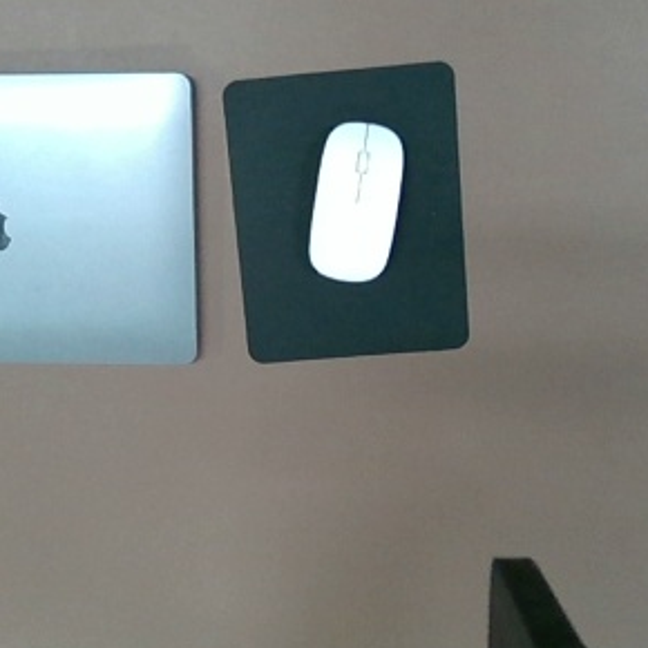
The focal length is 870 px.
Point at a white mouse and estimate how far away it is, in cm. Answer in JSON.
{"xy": [363, 159], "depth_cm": 60.1}
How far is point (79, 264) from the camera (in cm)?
63.5
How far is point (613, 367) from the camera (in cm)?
64.3
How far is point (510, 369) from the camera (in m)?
0.646
